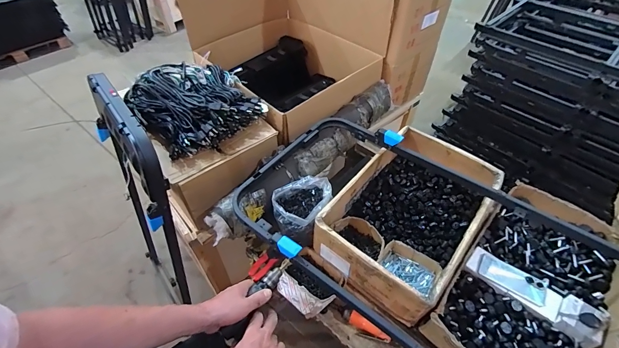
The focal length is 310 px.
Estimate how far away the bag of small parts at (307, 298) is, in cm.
85.7
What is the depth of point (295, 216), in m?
0.894
